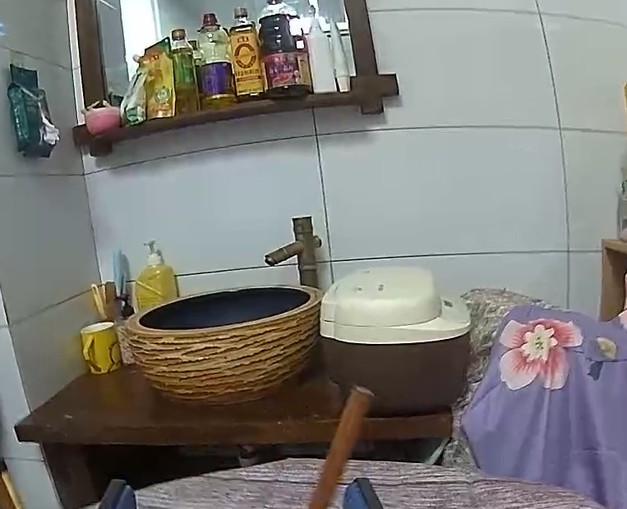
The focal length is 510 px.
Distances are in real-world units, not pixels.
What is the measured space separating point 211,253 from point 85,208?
351mm

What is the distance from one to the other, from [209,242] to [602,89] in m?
1.07

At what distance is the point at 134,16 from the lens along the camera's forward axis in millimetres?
1157

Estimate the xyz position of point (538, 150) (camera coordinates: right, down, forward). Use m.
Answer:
(0.541, -0.269, 1.118)

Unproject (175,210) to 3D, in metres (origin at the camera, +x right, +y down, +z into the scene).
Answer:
(-0.330, -0.113, 1.199)

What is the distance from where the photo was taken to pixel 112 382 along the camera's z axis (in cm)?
99.8

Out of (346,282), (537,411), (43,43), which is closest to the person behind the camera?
(537,411)

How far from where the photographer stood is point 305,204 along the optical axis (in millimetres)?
1176

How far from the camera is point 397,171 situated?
45.35 inches

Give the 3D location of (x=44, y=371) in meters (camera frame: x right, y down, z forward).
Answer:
(-0.561, 0.229, 0.929)

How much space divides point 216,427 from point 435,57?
94.1 cm

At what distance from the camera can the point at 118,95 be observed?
46.84 inches

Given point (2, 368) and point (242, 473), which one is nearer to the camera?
point (242, 473)

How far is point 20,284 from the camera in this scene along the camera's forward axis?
2.942 ft

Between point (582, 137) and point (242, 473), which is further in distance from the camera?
point (582, 137)

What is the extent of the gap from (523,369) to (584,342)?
111 millimetres

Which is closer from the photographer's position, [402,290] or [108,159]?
[402,290]

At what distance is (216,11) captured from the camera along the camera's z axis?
114.2 centimetres

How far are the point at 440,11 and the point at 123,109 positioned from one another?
77.8 centimetres

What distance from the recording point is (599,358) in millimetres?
691

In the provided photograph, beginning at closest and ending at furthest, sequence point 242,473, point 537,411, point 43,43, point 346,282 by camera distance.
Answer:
point 242,473 → point 537,411 → point 346,282 → point 43,43

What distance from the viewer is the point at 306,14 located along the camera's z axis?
1.10m

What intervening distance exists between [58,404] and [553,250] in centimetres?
117.4
